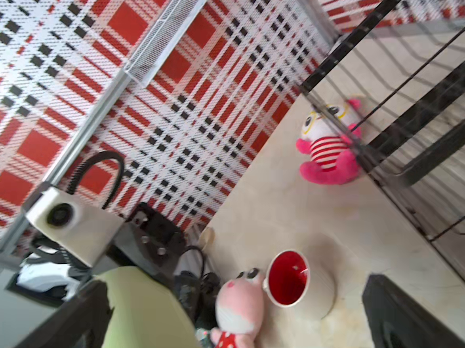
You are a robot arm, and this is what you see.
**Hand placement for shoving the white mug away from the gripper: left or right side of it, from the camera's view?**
Left

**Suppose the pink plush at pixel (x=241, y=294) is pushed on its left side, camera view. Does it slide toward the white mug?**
Yes

